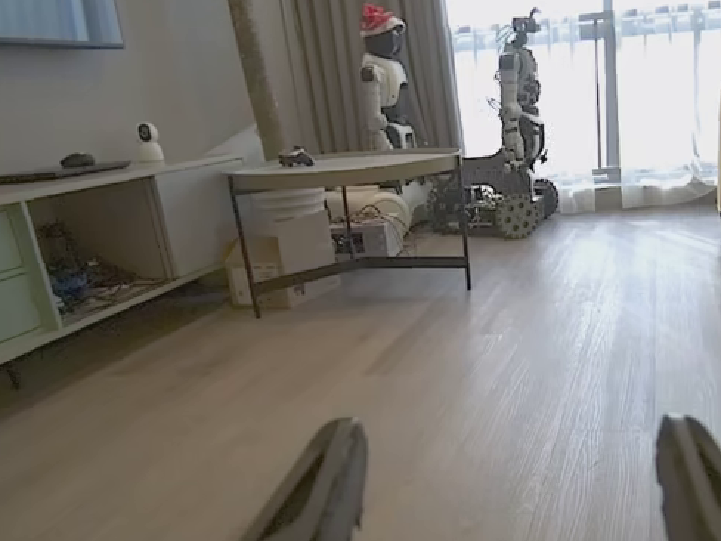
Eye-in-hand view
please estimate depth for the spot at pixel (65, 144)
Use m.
The spot at pixel (65, 144) sits 2.538 m from the camera.
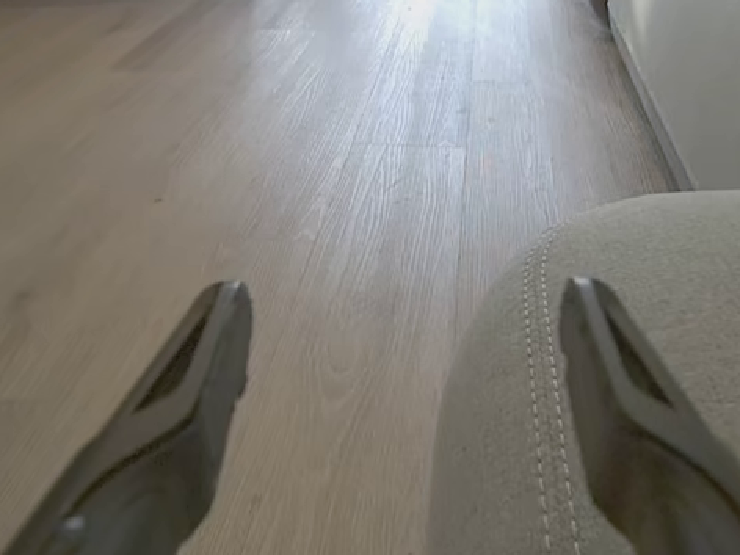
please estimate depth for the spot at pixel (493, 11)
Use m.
The spot at pixel (493, 11) sits 1.785 m from the camera.
